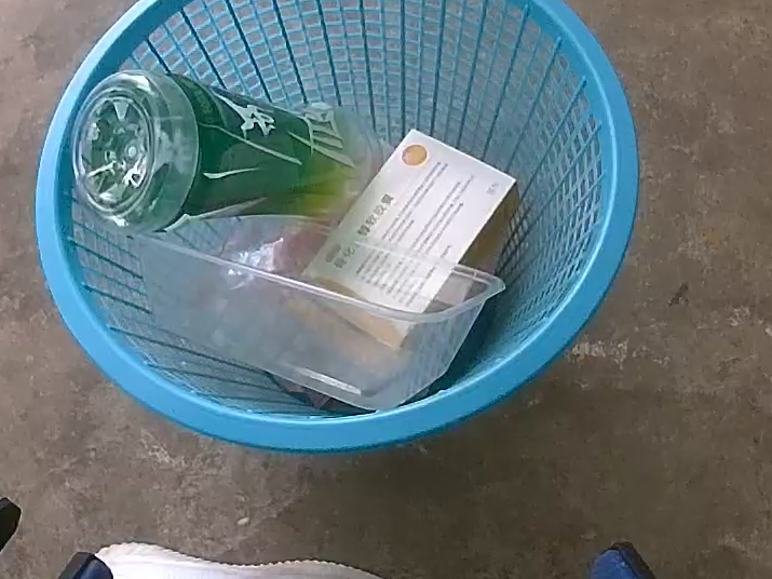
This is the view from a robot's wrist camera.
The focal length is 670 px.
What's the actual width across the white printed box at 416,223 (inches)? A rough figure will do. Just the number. 3
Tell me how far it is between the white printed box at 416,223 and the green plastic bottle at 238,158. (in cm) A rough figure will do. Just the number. 11
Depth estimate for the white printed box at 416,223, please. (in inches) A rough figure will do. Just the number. 13
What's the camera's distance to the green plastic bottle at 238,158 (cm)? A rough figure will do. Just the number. 26
